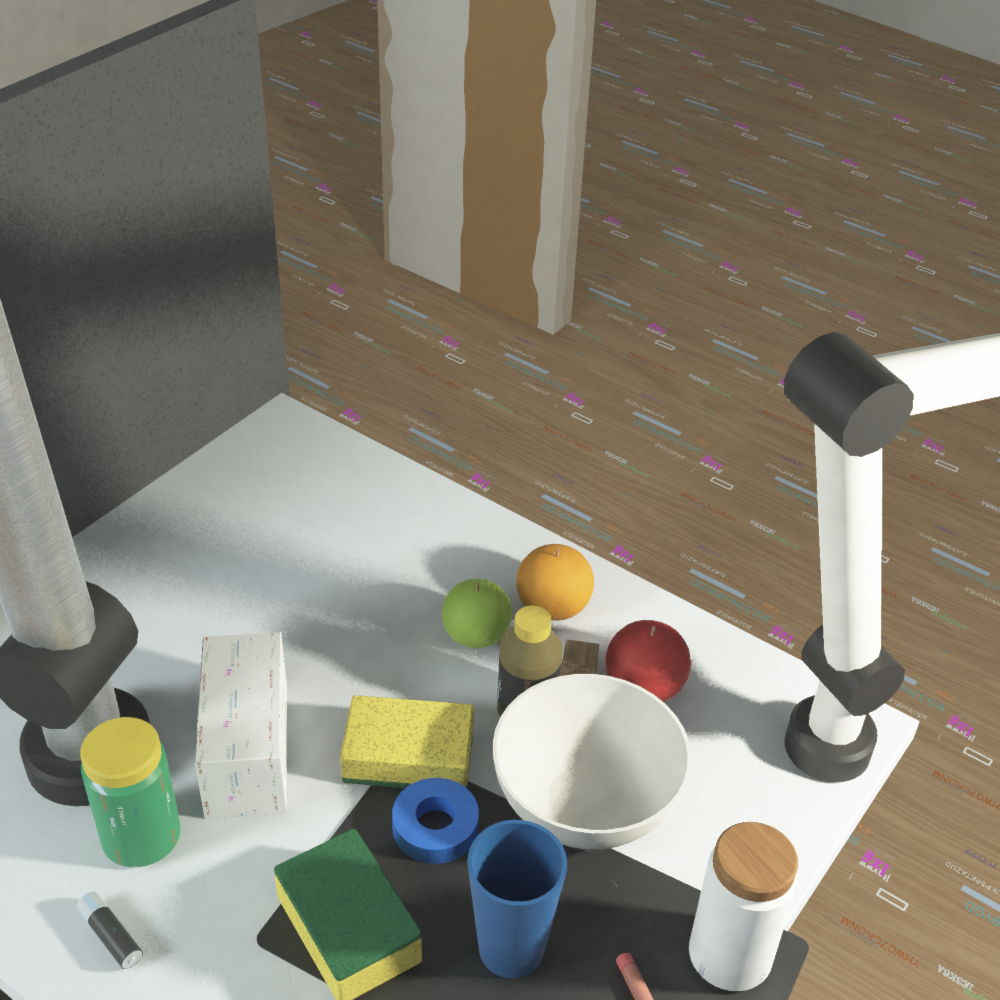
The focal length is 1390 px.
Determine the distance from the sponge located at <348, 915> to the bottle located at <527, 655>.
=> 256 millimetres
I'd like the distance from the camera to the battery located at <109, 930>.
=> 1028 millimetres
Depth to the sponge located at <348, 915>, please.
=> 1017 millimetres
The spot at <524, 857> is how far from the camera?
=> 1013 millimetres
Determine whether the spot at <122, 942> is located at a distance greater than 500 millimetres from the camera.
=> yes
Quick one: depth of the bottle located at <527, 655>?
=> 1148 millimetres
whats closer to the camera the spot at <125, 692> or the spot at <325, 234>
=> the spot at <125, 692>
